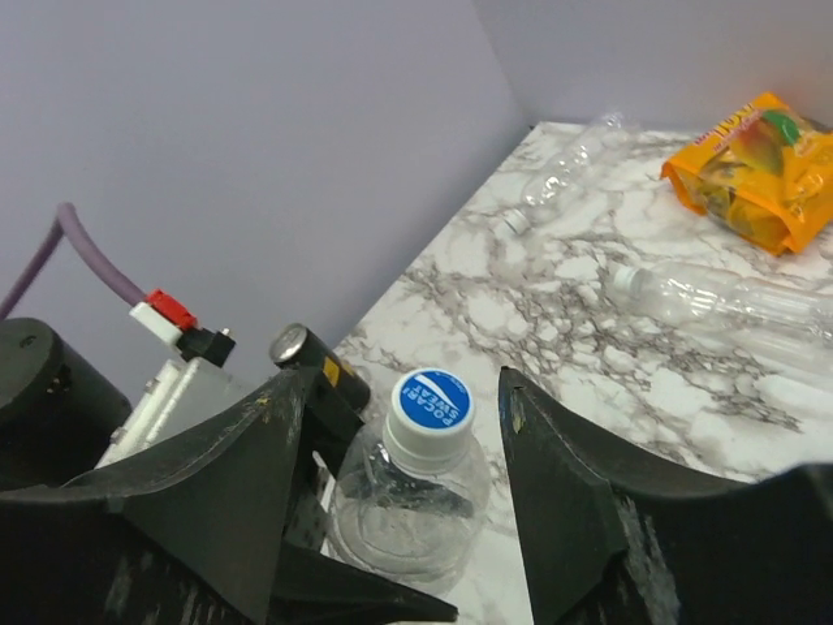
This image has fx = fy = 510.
How far is the bottle at (409,500) laterally from where the fingertips are?
Answer: 0.2 cm to the right to line up with the bottle at (409,500).
How far is it from the fingertips to the white cap at (426,432)?
Answer: I estimate 2.6 cm.
What is the current distance between the fingertips and the can?
Answer: I estimate 45.0 cm.
